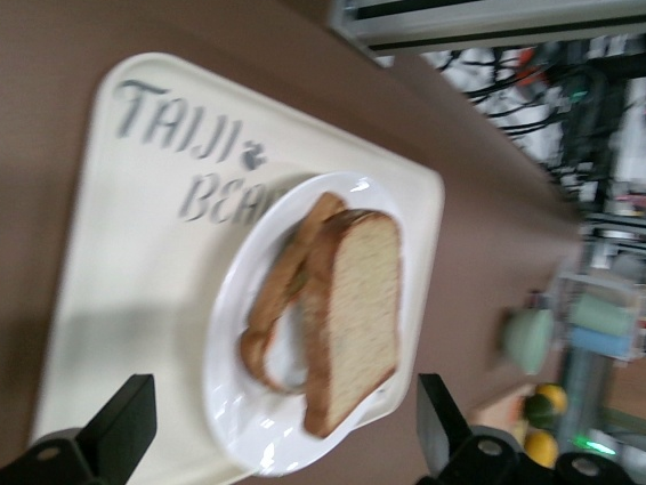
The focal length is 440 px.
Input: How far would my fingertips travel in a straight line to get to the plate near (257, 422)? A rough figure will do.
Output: 20 centimetres.
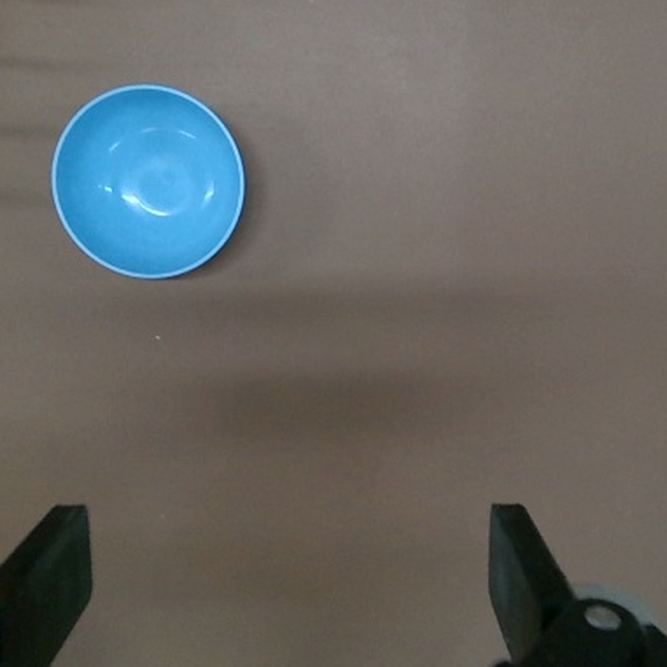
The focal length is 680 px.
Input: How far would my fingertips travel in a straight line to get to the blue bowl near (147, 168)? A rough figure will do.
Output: 39 centimetres.
